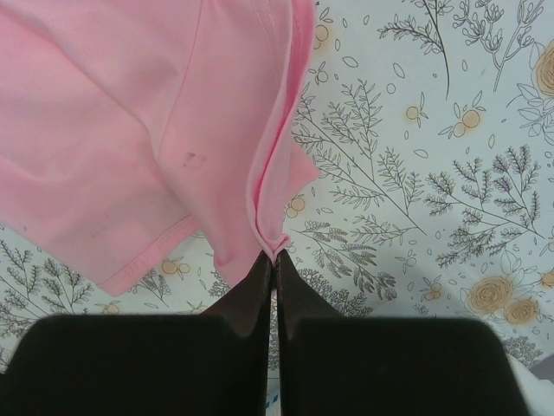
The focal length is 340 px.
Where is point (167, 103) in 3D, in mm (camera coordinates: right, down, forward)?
(-64, -63, 198)

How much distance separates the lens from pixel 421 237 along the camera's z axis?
0.858 ft

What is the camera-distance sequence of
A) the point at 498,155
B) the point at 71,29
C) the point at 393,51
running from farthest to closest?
the point at 498,155
the point at 393,51
the point at 71,29

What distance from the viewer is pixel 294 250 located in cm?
25.6

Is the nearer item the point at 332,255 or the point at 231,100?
the point at 231,100

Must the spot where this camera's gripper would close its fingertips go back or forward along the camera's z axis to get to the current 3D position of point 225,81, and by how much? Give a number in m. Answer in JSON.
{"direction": "forward", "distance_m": 0.044}

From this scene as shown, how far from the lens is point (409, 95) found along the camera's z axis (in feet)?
0.72

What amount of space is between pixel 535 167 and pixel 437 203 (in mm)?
75

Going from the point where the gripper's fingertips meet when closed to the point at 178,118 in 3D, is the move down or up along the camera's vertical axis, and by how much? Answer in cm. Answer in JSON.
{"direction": "up", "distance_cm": 7.4}

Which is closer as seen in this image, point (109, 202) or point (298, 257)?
point (109, 202)

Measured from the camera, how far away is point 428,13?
7.88 inches

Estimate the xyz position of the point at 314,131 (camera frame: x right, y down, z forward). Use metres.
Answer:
(0.024, -0.053, 0.222)

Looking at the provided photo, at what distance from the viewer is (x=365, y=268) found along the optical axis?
10.58 inches

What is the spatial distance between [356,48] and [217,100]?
0.294 ft

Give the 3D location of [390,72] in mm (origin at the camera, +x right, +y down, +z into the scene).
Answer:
(71, -87, 212)

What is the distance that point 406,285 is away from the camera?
27.8 cm

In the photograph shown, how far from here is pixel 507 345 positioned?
1.041 feet

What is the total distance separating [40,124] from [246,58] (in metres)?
0.13

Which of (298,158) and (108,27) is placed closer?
(108,27)

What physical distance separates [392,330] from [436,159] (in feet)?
0.77

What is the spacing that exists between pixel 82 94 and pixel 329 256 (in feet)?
0.64

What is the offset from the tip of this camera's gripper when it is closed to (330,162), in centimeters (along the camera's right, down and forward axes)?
(3.7, -5.3, 8.2)

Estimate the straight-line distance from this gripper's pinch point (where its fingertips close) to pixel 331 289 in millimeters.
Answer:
139

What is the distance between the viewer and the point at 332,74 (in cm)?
20.9

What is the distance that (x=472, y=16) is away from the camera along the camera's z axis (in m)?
0.20

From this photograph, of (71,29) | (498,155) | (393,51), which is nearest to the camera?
(71,29)

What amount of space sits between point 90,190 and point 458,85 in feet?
0.81
